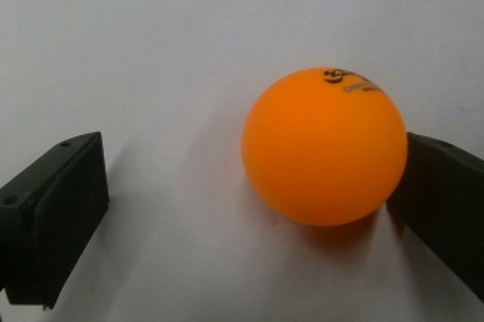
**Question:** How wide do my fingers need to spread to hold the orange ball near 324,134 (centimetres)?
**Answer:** 3.7 centimetres

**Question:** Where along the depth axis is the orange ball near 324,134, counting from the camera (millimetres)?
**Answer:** 69 millimetres

